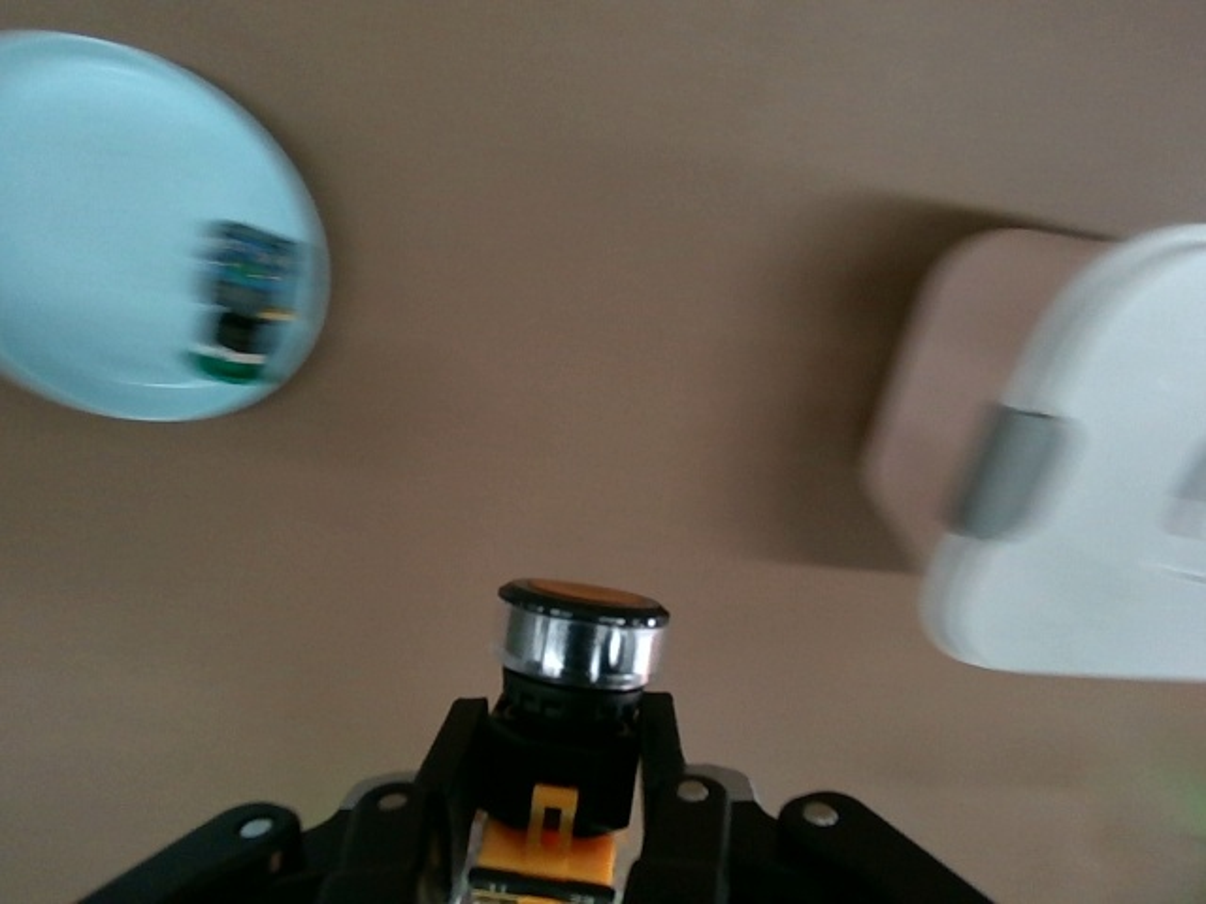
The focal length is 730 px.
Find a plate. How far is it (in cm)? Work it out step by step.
Location: (164, 245)
Edge pixels: (163, 61), (163, 420)
Apparent size = 420 − 61 = 359 px
Real size ≈ 18.0 cm
Depth = focal length × real size / apparent size = 730 × 18.0 / 359 = 36.6 cm
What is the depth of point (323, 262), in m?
0.39
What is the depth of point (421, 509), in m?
0.47
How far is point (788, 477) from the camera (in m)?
0.49
